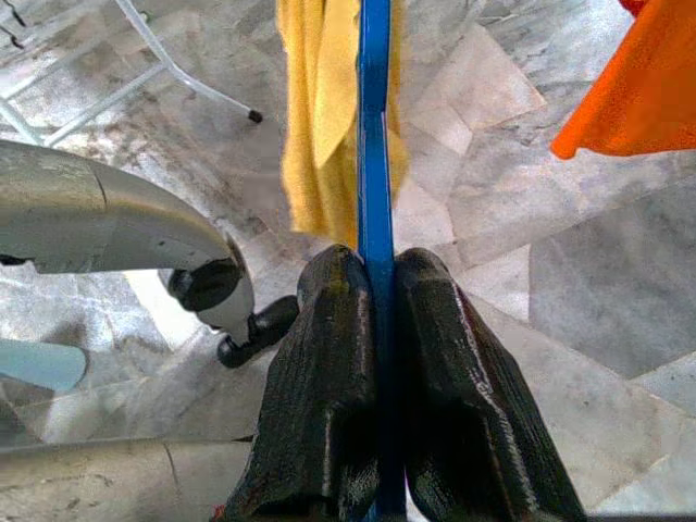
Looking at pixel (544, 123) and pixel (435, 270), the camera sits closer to pixel (435, 270).
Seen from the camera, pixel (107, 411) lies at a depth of 81 centimetres.
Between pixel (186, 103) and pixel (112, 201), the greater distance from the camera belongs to pixel (186, 103).
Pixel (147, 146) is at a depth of 104 centimetres.
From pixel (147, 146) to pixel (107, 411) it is 60 centimetres.
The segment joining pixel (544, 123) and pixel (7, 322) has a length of 122 centimetres.
